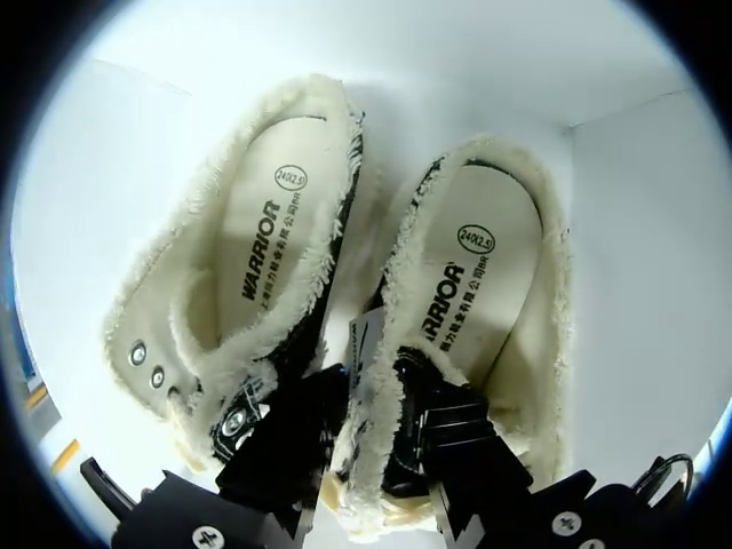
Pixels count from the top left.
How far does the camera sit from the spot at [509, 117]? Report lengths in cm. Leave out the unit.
10.6
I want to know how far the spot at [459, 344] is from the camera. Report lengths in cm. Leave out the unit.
11.2
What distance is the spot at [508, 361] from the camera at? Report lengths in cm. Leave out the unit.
9.8
